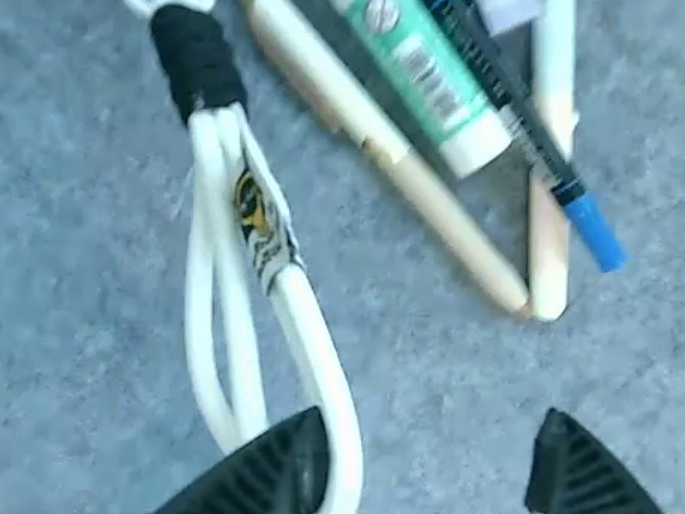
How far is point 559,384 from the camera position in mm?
230

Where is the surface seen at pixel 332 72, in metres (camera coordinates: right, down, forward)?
(-0.003, -0.054, 0.204)

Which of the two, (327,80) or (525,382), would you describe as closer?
(327,80)

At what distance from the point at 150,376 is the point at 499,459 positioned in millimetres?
123

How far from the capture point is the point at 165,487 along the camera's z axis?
230 millimetres

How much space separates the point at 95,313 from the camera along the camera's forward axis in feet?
0.721

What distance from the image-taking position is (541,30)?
205 mm

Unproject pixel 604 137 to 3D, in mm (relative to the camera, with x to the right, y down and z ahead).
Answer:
(85, -39, 218)

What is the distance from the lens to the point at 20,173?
21.2 cm

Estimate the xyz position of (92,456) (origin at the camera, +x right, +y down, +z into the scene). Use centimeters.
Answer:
(-8.3, 6.6, 22.7)

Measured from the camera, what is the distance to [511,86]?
0.199 m

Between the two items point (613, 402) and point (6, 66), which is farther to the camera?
point (613, 402)

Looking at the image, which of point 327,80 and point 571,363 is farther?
point 571,363

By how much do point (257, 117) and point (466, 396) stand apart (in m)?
0.115

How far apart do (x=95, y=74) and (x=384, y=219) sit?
0.317 ft

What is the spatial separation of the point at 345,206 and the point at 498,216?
50mm

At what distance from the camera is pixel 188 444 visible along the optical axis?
0.228 m

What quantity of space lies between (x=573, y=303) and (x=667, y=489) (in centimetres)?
8.1

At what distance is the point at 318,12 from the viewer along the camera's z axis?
0.209 meters

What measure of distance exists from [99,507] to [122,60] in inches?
5.72

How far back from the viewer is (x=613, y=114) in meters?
0.218
